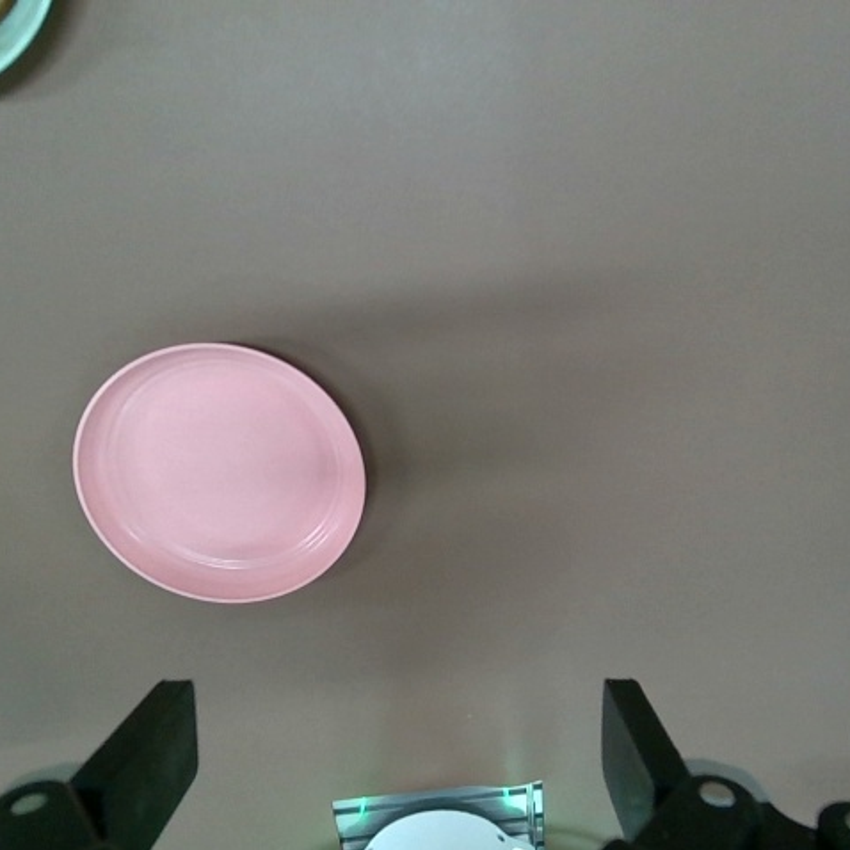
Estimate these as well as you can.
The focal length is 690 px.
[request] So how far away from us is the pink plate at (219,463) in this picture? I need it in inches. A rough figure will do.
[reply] Estimated at 19 inches.
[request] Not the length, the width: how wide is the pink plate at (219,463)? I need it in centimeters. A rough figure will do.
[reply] Looks like 20 centimeters.
